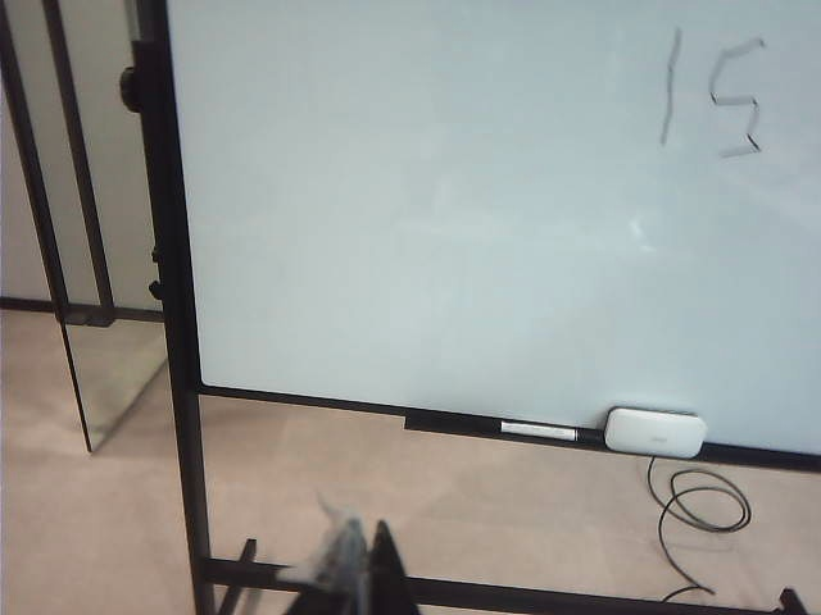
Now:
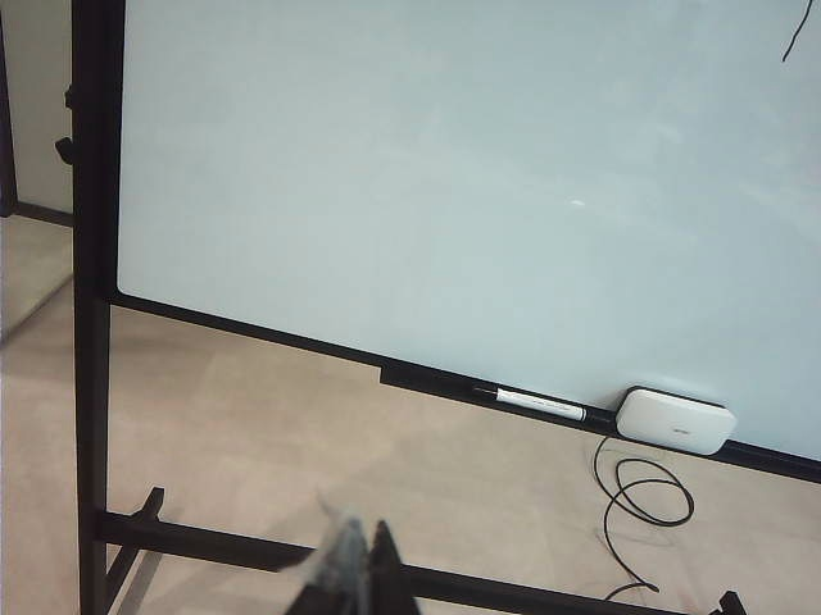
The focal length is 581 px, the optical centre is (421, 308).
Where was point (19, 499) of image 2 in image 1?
[141, 560]
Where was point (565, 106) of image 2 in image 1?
[505, 207]
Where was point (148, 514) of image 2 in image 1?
[246, 561]
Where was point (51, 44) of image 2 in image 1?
[126, 175]
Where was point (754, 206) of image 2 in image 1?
[672, 255]
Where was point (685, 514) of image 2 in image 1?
[744, 519]
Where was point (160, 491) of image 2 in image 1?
[253, 542]
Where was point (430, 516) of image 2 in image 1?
[492, 544]
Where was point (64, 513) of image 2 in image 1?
[178, 568]
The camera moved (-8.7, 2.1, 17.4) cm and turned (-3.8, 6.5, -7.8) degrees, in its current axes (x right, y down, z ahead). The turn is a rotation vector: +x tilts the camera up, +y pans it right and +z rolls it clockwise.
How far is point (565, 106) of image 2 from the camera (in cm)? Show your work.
In image 1: (505, 207)
Lens distortion: small
With the camera's turn undone = (505, 207) rotated by (3.8, -6.5, 7.8) degrees = (455, 176)
Shift in x = 455 - 565 = -110 px
Pixels from centre = 455 - 421 = 34 px
Depth = (focal length * move right - pixels from centre * move ahead) / shift = (581 * (-8.7) - 34 * 17.4) / (-110) = (-5054.7 - 591.6) / (-110) = -5646.3 / (-110) = 51.3 cm
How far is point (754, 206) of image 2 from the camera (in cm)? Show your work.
In image 1: (672, 255)
Lens distortion: small
With the camera's turn undone = (672, 255) rotated by (3.8, -6.5, 7.8) degrees = (606, 248)
Shift in x = 606 - 754 = -148 px
Pixels from centre = 606 - 421 = 185 px
Depth = (focal length * move right - pixels from centre * move ahead) / shift = (581 * (-8.7) - 185 * 17.4) / (-148) = (-5054.7 - 3219) / (-148) = -8273.7 / (-148) = 55.9 cm
